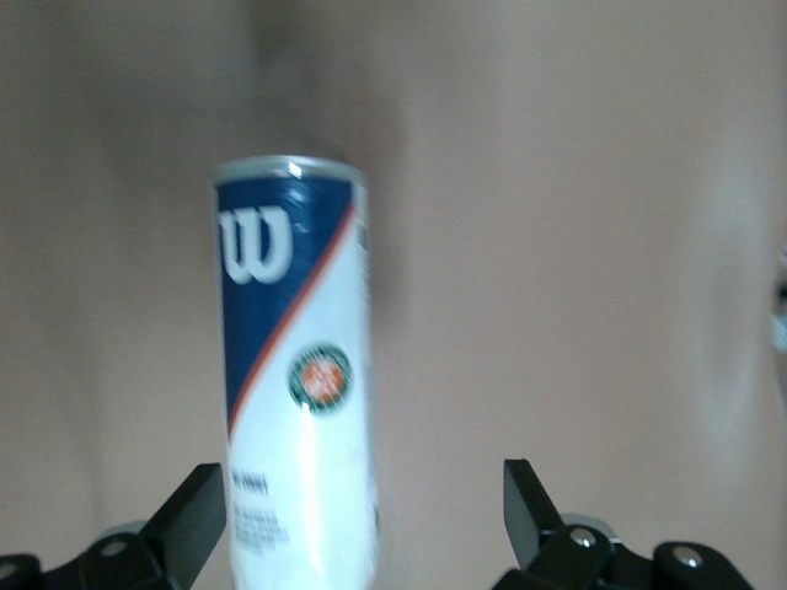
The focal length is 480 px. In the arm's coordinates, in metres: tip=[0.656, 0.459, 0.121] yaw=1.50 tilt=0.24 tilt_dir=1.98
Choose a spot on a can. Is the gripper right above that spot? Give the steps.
Can: pixel (299, 382)
Where the gripper would land: (353, 442)
Gap right in the image ≈ -0.021 m
Gap up in the image ≈ 0.027 m
Image right, in the arm's axes = (cos(yaw), sin(yaw)) = (cos(1.50), sin(1.50)) = (0.071, 0.997)
Image up, in the arm's axes = (-sin(yaw), cos(yaw)) = (-0.997, 0.071)
Move = gap right · image right + gap up · image up = -0.021 · (0.071, 0.997) + 0.027 · (-0.997, 0.071) = (-0.028, -0.019) m
New position = tip + move = (0.656, 0.459) + (-0.028, -0.019) = (0.628, 0.440) m
Distance to move = √((-0.028)² + (-0.019)²) = 0.034 m
Lined up (within 0.02 m)? 0.034 ≥ 0.02, so no
